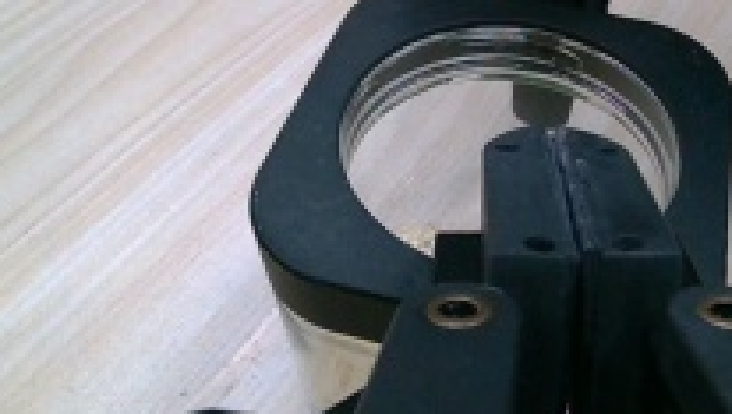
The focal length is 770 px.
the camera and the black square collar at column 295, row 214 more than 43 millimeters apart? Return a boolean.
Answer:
true
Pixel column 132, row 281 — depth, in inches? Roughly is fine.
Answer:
around 8 inches
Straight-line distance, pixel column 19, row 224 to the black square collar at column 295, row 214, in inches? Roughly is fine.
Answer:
around 6 inches
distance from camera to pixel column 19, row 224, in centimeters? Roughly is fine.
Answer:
around 23 centimeters
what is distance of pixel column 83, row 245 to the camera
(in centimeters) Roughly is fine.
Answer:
around 22 centimeters
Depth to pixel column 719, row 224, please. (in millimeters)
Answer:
around 105 millimeters
